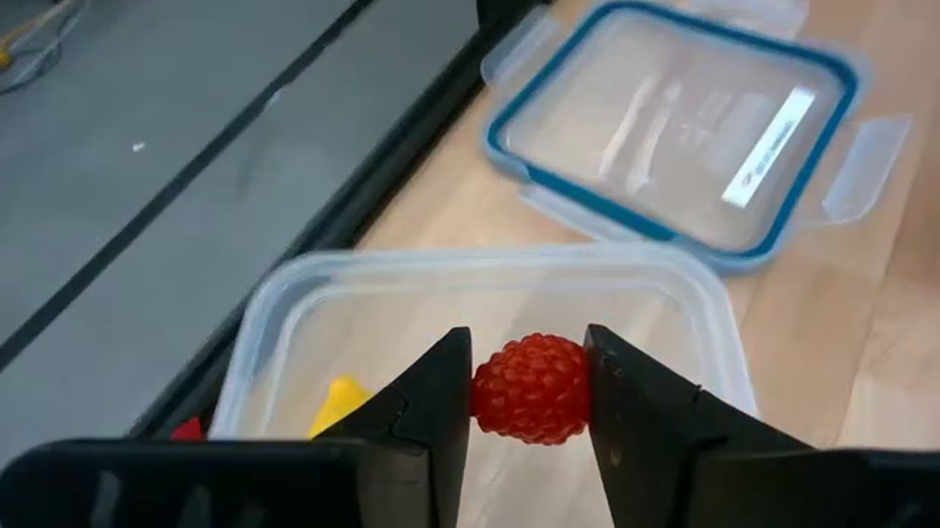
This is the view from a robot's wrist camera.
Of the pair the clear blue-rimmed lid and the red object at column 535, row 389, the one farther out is the clear blue-rimmed lid.
